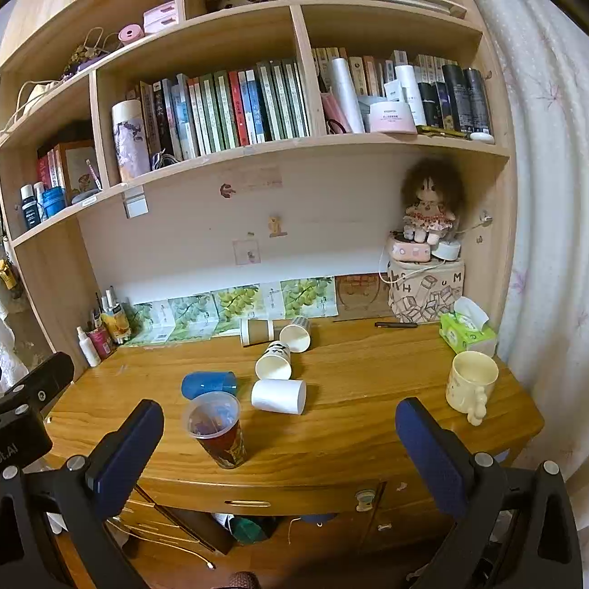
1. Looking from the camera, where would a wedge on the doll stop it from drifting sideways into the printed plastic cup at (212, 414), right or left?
left
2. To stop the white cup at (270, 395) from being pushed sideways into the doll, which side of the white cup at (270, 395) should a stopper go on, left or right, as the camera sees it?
right
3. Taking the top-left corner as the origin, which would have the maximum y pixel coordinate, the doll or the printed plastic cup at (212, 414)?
the printed plastic cup
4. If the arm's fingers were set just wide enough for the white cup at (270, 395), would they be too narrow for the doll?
yes
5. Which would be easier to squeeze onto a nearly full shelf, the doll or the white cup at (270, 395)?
the white cup
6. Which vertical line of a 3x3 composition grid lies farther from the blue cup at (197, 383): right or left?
right
